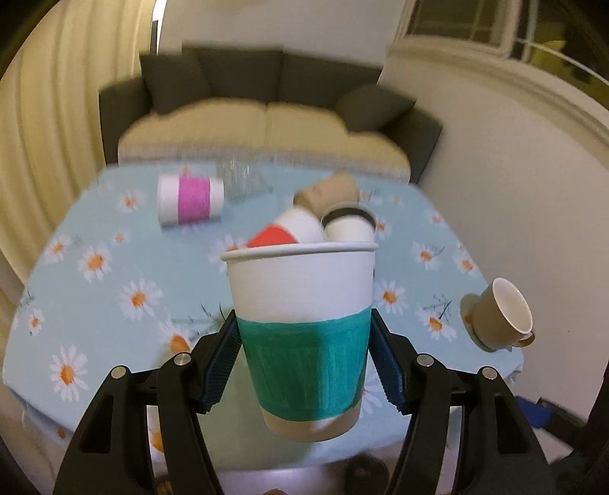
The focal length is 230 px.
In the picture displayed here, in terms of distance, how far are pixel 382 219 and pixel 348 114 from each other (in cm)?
72.6

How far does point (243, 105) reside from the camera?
88.7 cm

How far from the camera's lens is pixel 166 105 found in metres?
0.66

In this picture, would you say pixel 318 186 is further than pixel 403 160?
No

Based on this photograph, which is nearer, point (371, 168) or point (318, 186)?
point (318, 186)

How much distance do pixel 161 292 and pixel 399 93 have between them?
42.12 inches

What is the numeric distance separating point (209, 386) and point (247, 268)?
44 millimetres

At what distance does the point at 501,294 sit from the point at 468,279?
10.3cm

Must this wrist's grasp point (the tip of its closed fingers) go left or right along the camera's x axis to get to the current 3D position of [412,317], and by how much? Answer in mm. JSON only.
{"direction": "right", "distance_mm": 136}

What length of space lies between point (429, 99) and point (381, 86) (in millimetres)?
235

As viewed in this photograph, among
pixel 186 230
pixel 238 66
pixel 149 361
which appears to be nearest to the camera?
pixel 149 361

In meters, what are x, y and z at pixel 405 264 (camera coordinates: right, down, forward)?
(0.152, 0.013, 0.339)

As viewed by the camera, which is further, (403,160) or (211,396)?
(403,160)

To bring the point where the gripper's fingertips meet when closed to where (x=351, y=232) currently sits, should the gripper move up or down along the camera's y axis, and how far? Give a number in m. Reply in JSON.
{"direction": "up", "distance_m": 0.061}

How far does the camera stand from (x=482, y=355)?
0.24 metres

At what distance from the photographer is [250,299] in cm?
8.3

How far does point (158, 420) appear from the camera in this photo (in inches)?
5.33

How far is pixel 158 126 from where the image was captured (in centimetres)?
62.2

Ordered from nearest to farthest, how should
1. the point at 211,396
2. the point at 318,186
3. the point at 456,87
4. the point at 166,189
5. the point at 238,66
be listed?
the point at 211,396 < the point at 166,189 < the point at 318,186 < the point at 456,87 < the point at 238,66

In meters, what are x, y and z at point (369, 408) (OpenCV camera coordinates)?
(0.060, 0.147, 0.185)

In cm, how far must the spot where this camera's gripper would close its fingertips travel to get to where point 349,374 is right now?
5.0

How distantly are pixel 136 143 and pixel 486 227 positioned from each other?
1.21m

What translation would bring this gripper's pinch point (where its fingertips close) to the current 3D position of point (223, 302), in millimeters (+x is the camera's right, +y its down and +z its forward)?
(-88, 15, 107)

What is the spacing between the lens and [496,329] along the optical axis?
0.22 meters

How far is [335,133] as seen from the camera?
80.1 centimetres

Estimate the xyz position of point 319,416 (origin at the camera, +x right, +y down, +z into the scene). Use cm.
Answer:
(0.5, 6.8, 8.3)

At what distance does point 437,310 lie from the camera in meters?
0.29
